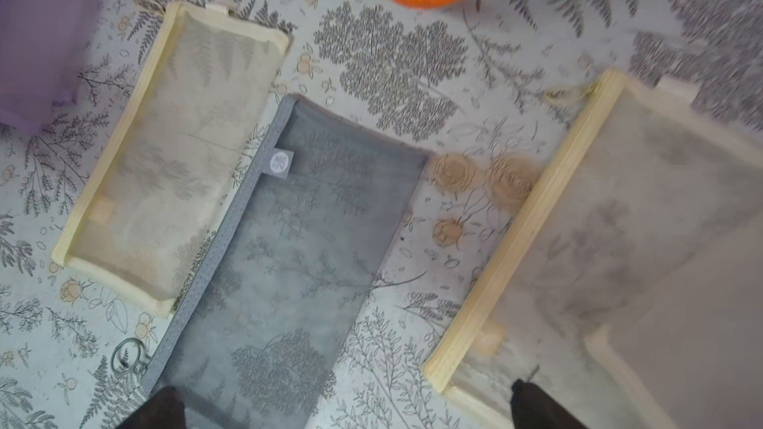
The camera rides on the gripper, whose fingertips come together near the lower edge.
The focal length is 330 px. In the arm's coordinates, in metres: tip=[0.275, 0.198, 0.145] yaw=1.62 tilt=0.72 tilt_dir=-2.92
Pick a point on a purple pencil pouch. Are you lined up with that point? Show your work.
Purple pencil pouch: at (16, 77)
Spot straight below the gripper: (377, 350)
Gap right in the picture ≈ -0.316 m
Gap up in the picture ≈ 0.208 m
Picture right, in the arm's axes = (cos(yaw), sin(yaw)) = (cos(1.62), sin(1.62)) = (-0.049, 0.999)
Picture up, in the arm's axes = (-sin(yaw), cos(yaw)) = (-0.999, -0.049)
Move = gap right × picture right + gap up × picture up = -0.316 × (-0.049, 0.999) + 0.208 × (-0.999, -0.049) = (-0.192, -0.326) m
Goal = tip + move = (0.275, 0.198) + (-0.192, -0.326) = (0.083, -0.128) m
Length of the move = √((-0.192)² + (-0.326)²) = 0.378 m
Lined up (within 0.02 m)? 0.378 ≥ 0.02, so no
